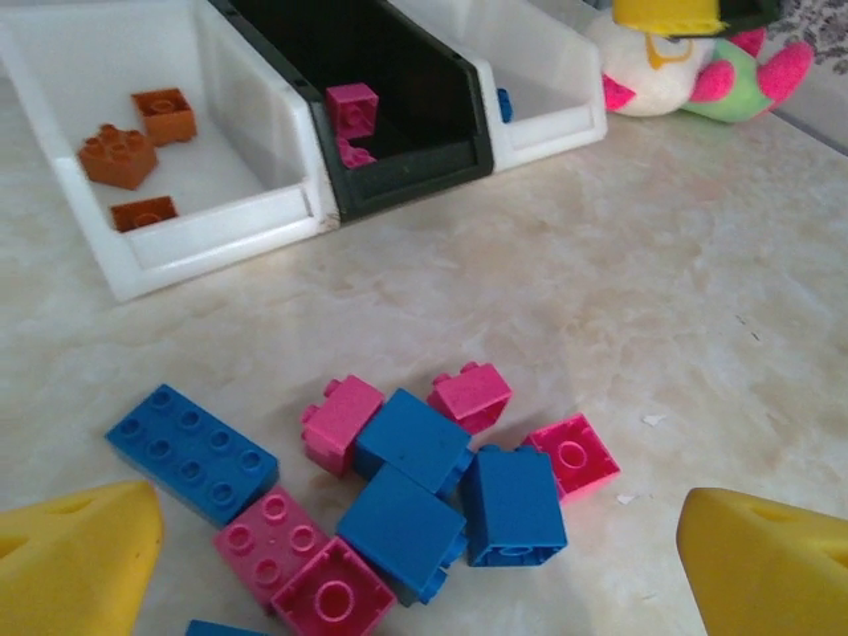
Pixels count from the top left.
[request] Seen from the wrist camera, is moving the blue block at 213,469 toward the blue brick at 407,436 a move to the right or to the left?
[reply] right
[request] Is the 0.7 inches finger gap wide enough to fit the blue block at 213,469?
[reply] no
